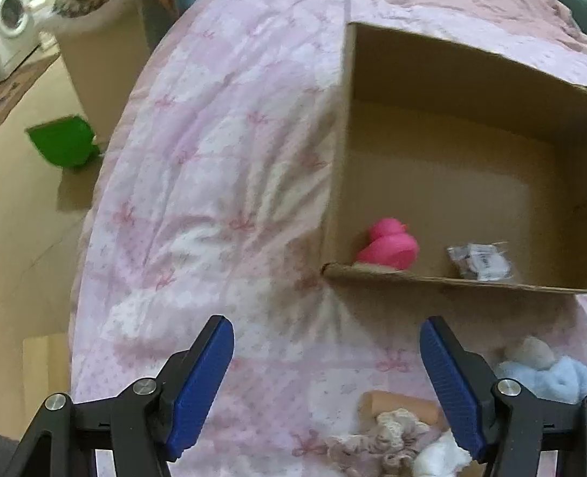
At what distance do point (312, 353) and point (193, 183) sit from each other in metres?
0.19

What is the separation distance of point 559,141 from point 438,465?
0.36 meters

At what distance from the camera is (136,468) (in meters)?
0.05

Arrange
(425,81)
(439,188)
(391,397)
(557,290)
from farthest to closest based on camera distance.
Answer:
(439,188) → (425,81) → (391,397) → (557,290)

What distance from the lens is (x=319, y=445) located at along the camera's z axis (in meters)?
0.20

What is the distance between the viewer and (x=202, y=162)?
0.32 metres

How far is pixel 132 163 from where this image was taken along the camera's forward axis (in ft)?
1.00

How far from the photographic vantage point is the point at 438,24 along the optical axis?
1.972 feet

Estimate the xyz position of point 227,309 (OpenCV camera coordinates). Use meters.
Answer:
(-0.049, 0.052, 0.240)

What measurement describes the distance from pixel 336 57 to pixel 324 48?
31 mm

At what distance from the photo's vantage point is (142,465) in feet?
0.17

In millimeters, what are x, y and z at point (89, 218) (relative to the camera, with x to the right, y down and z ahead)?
(-208, -19, 293)

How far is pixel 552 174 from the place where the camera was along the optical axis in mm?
284

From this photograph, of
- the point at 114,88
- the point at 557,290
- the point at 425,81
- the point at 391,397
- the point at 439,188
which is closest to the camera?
the point at 557,290

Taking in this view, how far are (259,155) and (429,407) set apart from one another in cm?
27.6

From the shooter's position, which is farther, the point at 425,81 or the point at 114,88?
the point at 114,88

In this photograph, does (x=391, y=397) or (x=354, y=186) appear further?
(x=354, y=186)

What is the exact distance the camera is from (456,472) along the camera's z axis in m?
0.16

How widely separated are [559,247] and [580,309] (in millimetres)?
71

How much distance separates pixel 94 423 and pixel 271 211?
25.1cm

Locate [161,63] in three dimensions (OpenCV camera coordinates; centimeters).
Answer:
(-17.1, -21.6, 35.1)

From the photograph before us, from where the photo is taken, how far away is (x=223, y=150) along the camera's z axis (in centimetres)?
32.7

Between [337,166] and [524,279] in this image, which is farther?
[524,279]
